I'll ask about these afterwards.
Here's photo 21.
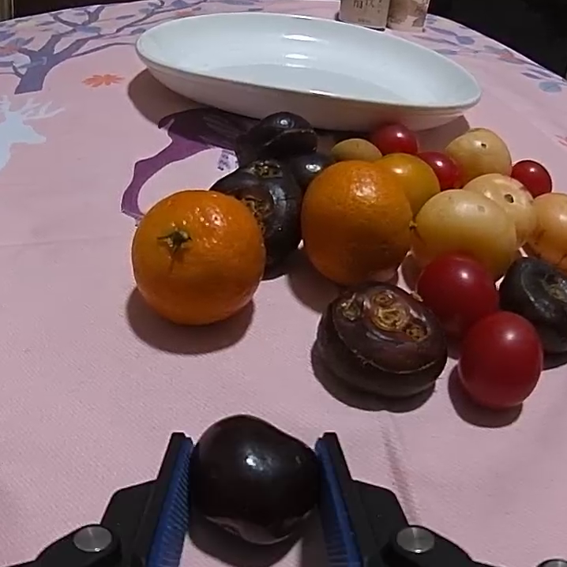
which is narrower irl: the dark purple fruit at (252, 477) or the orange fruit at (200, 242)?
the dark purple fruit
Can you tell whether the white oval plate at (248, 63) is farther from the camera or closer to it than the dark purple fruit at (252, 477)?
farther
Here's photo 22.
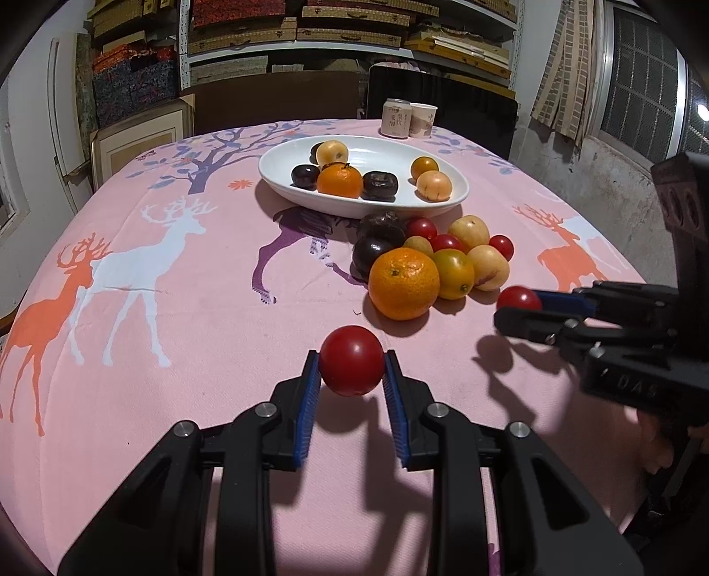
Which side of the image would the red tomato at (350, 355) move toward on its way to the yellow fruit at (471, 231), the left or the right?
right
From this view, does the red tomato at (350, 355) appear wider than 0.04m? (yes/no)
no
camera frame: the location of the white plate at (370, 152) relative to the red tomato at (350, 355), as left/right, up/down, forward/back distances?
0.032m to the right, then 0.243m up, then 0.283m forward
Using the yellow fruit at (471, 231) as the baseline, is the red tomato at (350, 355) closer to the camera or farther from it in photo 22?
closer
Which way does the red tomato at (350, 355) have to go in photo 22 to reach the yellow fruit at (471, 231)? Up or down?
up
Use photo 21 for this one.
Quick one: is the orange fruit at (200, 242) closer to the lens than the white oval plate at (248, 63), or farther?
closer
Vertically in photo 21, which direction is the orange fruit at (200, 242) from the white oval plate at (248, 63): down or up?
down
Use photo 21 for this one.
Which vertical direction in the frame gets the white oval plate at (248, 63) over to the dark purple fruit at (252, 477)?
down
